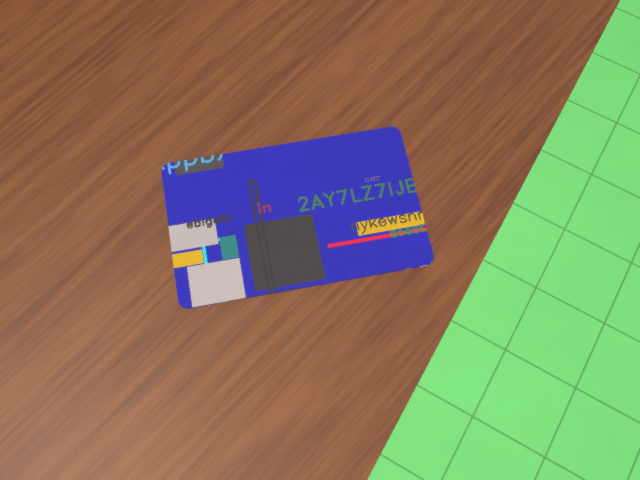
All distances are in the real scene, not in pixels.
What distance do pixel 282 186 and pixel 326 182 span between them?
1.5 cm

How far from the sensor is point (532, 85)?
0.27m

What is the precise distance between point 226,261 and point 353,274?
0.04m

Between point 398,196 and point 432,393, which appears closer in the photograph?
point 432,393

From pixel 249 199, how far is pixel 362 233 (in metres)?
0.04

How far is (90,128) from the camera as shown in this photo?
0.27 m

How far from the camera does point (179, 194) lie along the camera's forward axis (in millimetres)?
255

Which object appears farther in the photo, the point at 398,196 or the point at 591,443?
the point at 398,196

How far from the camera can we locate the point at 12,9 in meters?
0.28

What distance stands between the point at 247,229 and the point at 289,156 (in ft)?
0.10

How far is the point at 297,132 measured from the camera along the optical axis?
266 mm

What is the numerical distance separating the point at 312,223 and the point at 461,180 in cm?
5.5

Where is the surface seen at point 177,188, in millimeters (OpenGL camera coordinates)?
(-49, 18, -256)

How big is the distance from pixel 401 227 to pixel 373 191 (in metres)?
0.02

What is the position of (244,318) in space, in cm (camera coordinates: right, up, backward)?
(-2.4, -2.5, -23.9)

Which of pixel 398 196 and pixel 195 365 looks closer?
pixel 195 365

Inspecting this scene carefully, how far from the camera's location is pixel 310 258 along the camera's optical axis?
0.809 ft

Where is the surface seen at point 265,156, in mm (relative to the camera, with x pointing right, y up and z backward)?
(-19, 30, -261)

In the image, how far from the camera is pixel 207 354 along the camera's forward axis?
23.5 cm

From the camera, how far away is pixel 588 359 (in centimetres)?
23.6

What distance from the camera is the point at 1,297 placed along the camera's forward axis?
24.1 cm
